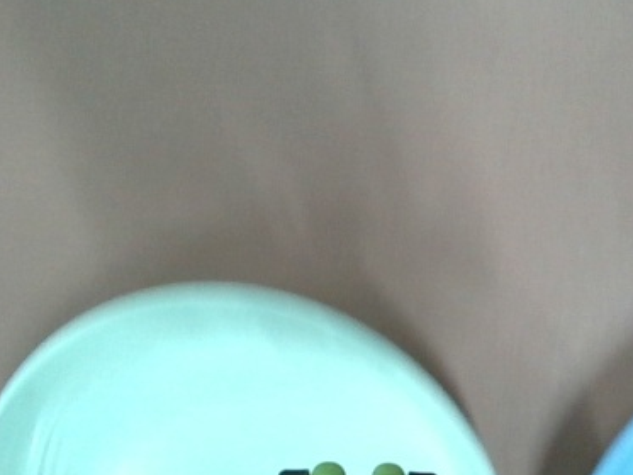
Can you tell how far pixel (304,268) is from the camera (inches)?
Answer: The depth is 9.2in.
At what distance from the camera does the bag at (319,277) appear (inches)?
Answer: I can't spot any bag.
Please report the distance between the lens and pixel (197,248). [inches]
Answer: The camera is 9.5in from pixel (197,248).
